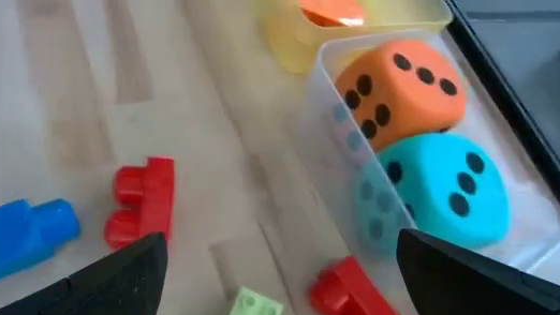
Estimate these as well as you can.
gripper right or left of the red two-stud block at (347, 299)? Left
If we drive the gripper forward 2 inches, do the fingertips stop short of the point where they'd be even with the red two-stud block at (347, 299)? Yes
